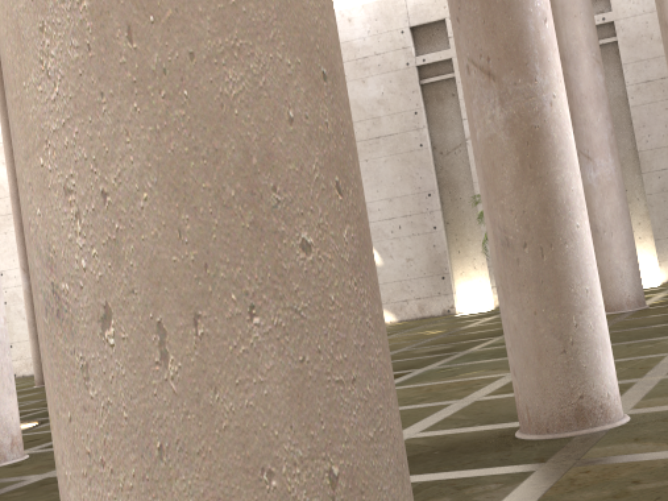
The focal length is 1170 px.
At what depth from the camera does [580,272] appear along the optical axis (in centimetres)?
873

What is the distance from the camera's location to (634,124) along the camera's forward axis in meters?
27.1

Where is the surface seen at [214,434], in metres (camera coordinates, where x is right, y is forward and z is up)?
(-0.24, 2.42, -0.37)

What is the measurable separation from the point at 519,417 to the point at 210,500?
6853 millimetres

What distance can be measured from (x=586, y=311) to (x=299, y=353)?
21.5ft

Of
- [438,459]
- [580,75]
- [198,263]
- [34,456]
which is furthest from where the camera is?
[580,75]

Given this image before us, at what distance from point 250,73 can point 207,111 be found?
13cm

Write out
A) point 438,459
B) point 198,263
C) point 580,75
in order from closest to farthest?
point 198,263 → point 438,459 → point 580,75

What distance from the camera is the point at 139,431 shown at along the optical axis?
2.45 meters

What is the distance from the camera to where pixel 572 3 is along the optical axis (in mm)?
20323

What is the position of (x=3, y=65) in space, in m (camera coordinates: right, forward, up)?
(-0.75, 2.69, 0.42)

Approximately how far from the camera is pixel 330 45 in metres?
2.69

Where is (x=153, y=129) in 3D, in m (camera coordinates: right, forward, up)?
(-0.37, 2.44, 0.25)

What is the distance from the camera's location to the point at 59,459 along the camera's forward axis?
2638 mm

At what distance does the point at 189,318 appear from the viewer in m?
2.43

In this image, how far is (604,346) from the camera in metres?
8.80

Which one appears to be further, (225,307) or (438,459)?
(438,459)

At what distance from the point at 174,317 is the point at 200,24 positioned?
61 cm

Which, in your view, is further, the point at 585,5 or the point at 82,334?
the point at 585,5

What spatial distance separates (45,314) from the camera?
103 inches

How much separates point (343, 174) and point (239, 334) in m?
0.46

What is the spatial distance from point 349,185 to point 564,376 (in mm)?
6320

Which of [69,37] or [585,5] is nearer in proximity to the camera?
[69,37]
